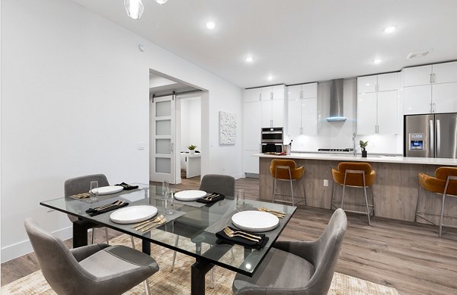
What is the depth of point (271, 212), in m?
1.392
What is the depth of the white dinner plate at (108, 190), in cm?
191.6
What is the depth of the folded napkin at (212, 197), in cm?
169.5
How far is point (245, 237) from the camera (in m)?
1.043
